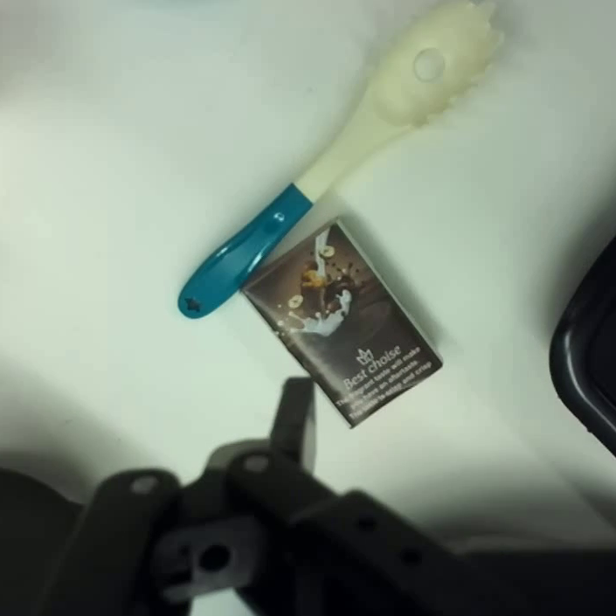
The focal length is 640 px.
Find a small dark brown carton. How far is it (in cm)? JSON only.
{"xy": [321, 298], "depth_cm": 25.2}
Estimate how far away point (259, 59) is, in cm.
24.3
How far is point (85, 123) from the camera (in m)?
0.25
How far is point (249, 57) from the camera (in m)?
0.24
